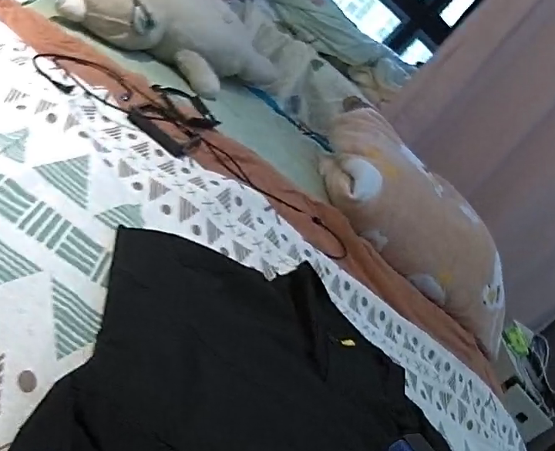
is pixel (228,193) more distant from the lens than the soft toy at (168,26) no
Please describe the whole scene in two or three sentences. A black garment lies on a bed covered with white fabric bearing green and grey geometric patterns. Beyond it are an orange-brown strip of fabric, a dark cable with a small black box, and plush, animal-like cushions. A pinkish curtain and part of a window are visible in the background.
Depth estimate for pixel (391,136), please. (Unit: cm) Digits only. 116.8
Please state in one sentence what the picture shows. The picture shows a black garment laid on a patterned bed, with plush cushions and a dark cable behind it.
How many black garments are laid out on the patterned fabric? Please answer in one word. One
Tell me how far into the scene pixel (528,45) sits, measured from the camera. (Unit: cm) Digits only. 136.3
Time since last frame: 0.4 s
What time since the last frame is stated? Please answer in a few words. 0.4 seconds
